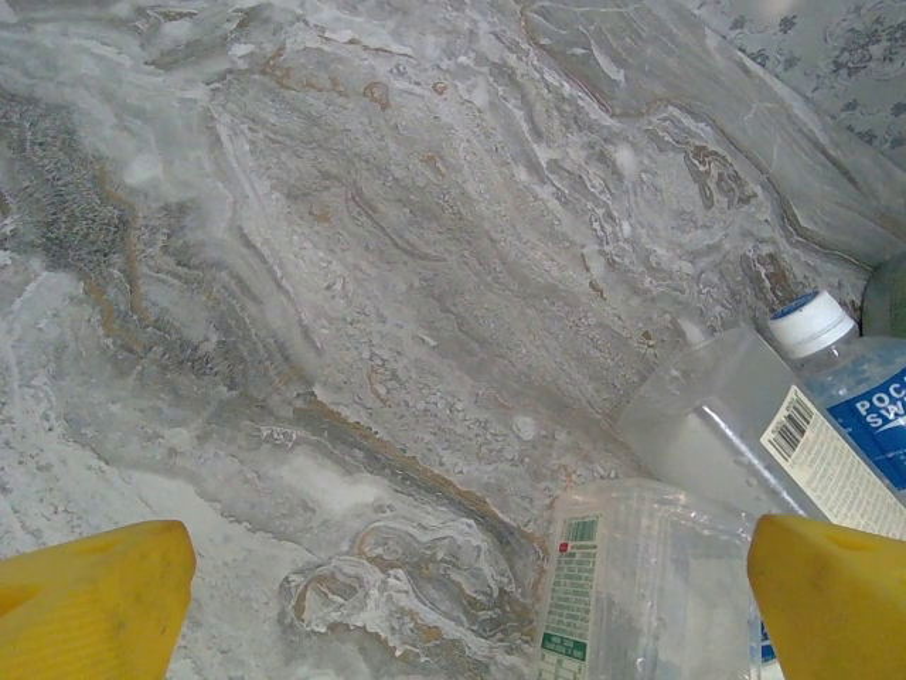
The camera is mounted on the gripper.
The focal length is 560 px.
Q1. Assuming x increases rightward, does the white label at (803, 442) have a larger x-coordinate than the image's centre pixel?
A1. yes

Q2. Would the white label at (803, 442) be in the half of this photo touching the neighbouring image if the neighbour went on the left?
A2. no

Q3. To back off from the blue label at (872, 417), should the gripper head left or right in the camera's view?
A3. left

